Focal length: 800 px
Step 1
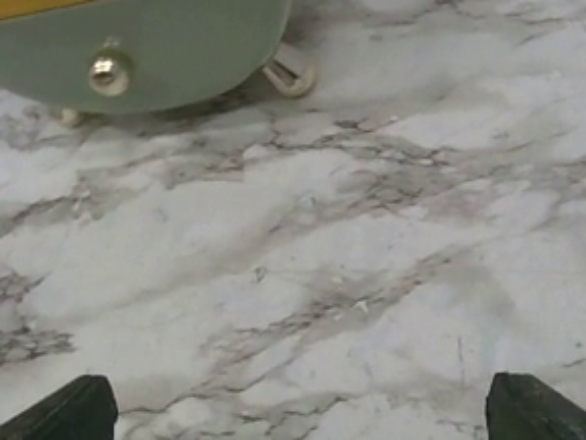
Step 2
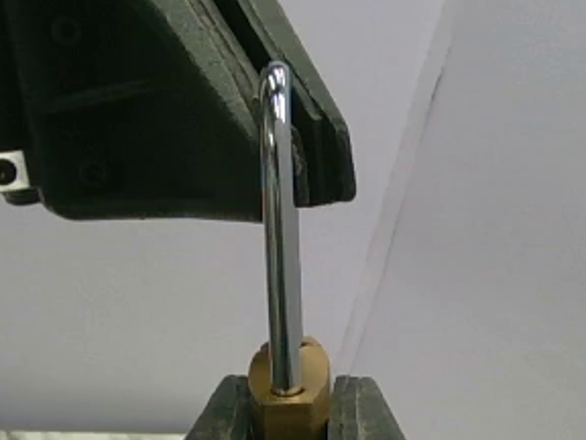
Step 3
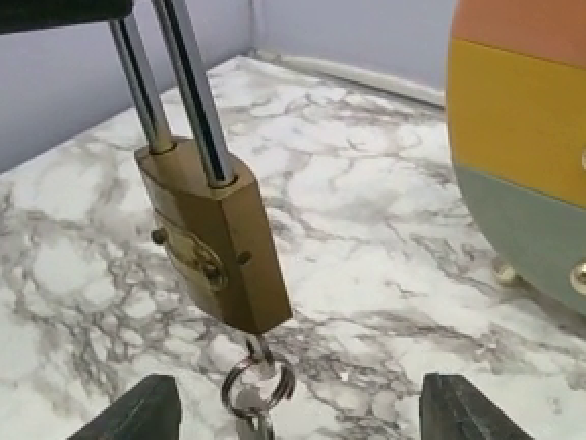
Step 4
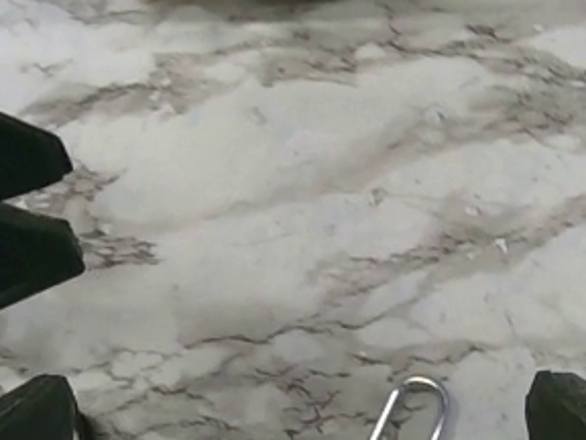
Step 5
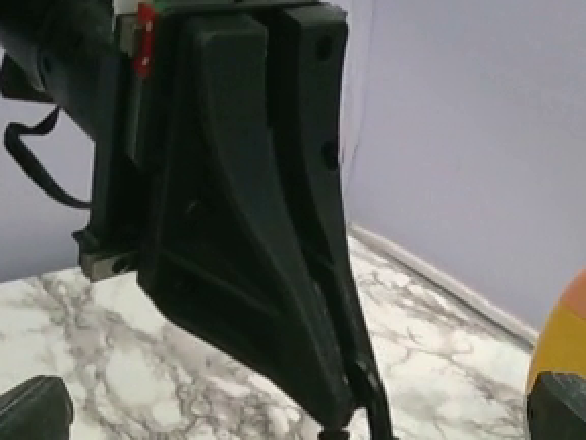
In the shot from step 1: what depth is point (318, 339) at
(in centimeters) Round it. About 35cm.
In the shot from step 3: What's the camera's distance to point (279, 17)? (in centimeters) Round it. About 94cm.
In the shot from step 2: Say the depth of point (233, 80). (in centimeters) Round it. About 13cm.
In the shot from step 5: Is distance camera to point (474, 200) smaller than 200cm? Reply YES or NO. YES.
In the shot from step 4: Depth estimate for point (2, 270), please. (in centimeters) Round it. About 19cm.
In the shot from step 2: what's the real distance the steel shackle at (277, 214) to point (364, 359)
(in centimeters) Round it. About 91cm.
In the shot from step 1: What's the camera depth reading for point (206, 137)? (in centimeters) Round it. About 45cm.
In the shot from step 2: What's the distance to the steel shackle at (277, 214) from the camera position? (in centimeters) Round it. About 12cm.
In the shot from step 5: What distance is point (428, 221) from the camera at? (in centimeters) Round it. About 93cm.
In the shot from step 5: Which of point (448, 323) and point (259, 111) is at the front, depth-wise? Point (259, 111).
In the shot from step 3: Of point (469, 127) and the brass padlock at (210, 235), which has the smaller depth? The brass padlock at (210, 235).
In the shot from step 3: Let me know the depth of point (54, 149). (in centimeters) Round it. About 82cm.
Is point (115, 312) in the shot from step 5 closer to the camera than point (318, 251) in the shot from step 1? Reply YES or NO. NO.
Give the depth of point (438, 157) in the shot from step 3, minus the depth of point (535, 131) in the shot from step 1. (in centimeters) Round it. 33cm.
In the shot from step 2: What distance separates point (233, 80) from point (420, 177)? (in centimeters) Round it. About 86cm.
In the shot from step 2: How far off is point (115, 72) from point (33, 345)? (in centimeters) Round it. About 73cm.
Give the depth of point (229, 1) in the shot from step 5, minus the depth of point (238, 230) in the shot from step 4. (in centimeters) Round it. -13cm.
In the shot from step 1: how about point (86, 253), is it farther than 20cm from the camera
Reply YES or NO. YES.
